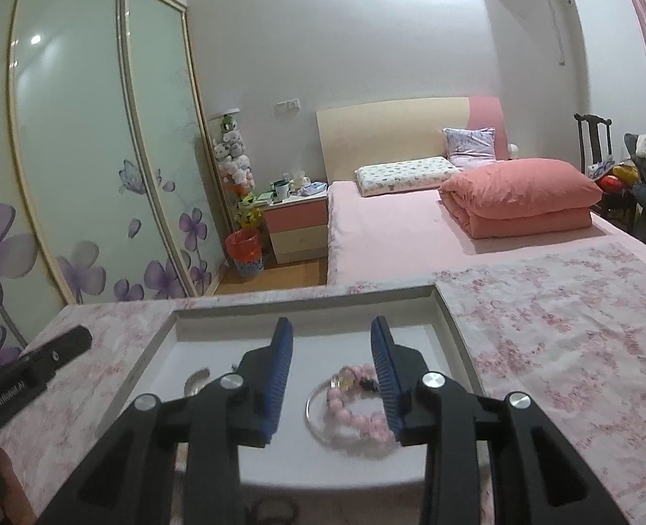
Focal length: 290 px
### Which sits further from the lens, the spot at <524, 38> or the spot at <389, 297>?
The spot at <524, 38>.

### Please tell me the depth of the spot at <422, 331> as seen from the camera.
11.3 inches.

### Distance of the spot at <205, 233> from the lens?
77.2 inches.

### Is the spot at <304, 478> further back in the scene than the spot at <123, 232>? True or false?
False.

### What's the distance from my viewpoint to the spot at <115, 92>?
40.4 inches.

